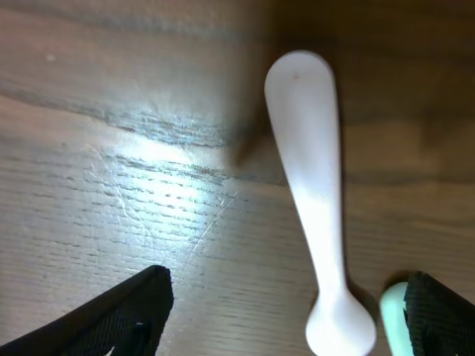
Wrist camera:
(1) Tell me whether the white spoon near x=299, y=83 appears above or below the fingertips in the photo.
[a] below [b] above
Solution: b
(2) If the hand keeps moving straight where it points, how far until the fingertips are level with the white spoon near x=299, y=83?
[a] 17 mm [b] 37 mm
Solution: b
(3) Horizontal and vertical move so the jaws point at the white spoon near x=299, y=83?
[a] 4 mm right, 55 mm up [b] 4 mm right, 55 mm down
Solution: a
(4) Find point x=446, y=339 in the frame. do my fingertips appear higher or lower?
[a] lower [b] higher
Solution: b
